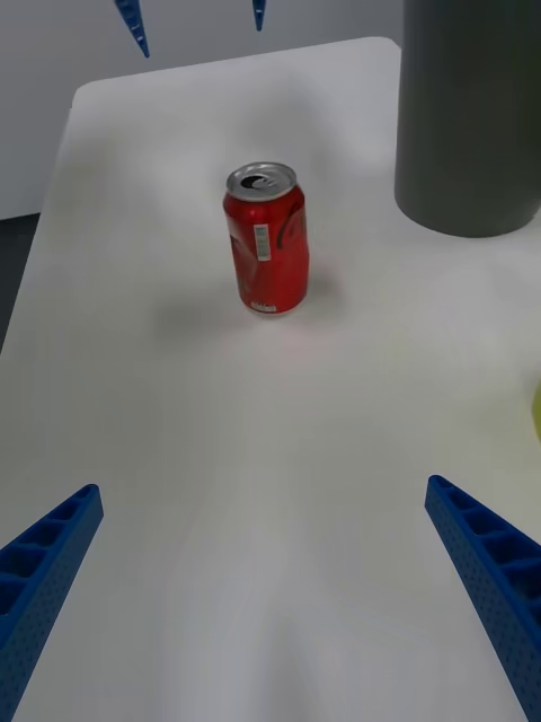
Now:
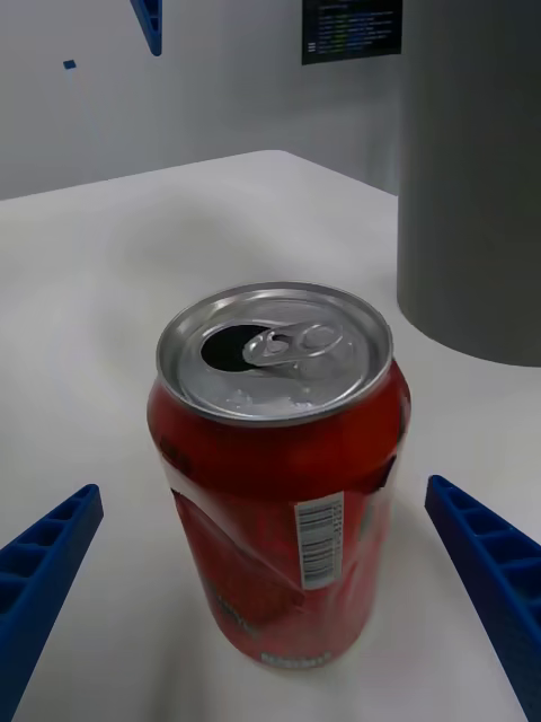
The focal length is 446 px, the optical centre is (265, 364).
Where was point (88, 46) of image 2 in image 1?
out of view
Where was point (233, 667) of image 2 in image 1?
[243, 314]
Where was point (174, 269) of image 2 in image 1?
[268, 140]
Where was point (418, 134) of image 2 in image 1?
[407, 73]
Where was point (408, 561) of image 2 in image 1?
[330, 300]
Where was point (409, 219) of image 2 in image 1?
[403, 126]
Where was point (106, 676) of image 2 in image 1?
[196, 307]
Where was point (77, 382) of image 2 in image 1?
[198, 202]
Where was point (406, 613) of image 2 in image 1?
[318, 315]
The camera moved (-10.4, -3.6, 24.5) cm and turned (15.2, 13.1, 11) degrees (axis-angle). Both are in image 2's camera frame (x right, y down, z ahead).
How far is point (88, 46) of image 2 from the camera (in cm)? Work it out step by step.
Same point in image 1: out of view, so can't triangulate
Depth ≈ 92.8 cm
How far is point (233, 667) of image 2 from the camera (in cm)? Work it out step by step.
Same point in image 1: (243, 314)
Lens distortion: small
Without the rotation = (243, 314) rotated by (-15.2, -13.1, -11) degrees = (139, 449)
Shift in y = 449 - 667 = -218 px
Pixels from centre = 449 - 364 = 85 px
Depth = (focal length · move down - pixels from centre · move ahead) / shift = (446 · (-3.6) - 85 · 24.5) / (-218) = (-1605.6 - 2082.5) / (-218) = -3688.1 / (-218) = 16.9 cm
